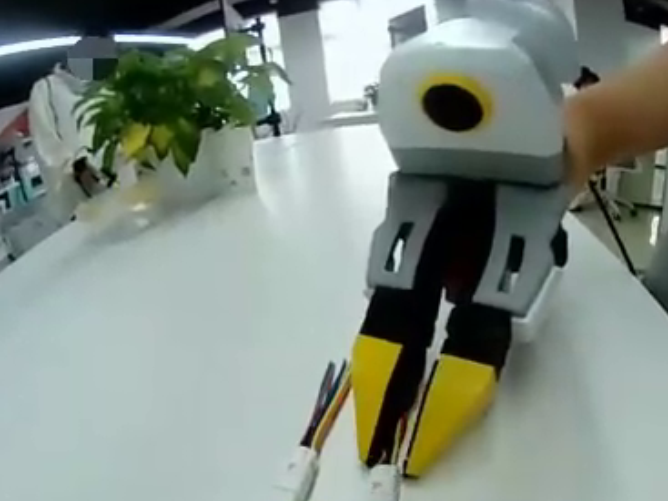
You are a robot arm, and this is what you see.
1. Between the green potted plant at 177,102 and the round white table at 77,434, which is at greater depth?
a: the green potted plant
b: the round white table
a
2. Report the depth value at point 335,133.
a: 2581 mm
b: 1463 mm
b
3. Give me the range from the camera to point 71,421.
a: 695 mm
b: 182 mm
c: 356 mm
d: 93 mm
b
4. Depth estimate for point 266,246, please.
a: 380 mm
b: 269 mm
a
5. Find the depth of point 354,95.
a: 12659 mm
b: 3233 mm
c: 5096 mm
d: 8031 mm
c
